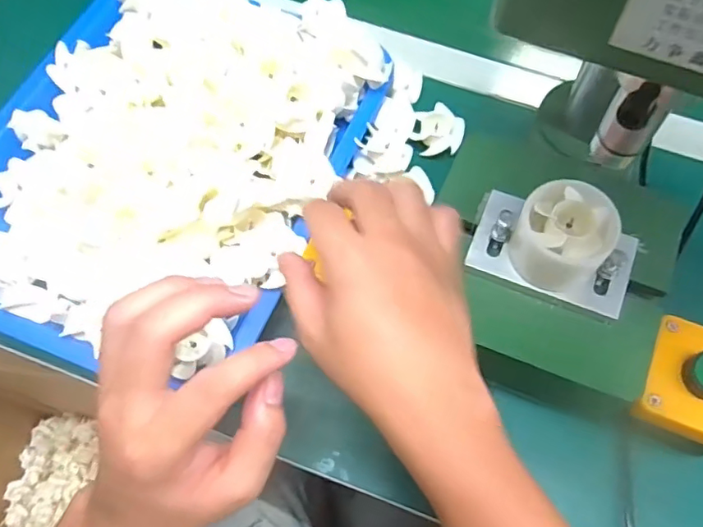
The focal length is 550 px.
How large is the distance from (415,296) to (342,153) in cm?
19.9

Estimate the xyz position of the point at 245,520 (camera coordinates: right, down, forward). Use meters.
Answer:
(-0.101, 0.247, 0.512)

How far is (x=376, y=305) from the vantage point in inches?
10.15

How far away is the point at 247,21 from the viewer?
0.460m

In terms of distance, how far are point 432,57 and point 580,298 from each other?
260 mm

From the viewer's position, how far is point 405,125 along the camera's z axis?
459mm

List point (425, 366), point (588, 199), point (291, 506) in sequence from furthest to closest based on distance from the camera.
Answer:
point (291, 506), point (588, 199), point (425, 366)

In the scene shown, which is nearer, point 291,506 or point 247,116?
point 247,116

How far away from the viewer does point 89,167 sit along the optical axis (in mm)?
386

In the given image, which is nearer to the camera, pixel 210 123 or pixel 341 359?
pixel 341 359

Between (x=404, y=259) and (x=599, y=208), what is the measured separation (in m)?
0.127

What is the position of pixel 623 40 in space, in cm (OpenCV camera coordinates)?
(7.2, -5.8, 14.6)

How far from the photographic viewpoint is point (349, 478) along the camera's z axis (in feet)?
1.158

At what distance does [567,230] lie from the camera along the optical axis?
313 mm

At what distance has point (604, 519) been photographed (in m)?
0.334

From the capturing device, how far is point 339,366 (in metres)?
0.263

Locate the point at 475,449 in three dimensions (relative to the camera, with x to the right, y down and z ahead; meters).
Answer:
(0.061, 0.090, 0.254)

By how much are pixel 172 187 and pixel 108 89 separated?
0.275 feet

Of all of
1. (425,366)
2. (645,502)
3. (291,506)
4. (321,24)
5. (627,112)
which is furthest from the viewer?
(291,506)

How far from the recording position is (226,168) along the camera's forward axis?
1.322 feet

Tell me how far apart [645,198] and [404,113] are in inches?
7.90

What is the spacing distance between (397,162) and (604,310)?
0.192 m

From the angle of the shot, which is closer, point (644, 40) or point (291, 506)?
point (644, 40)
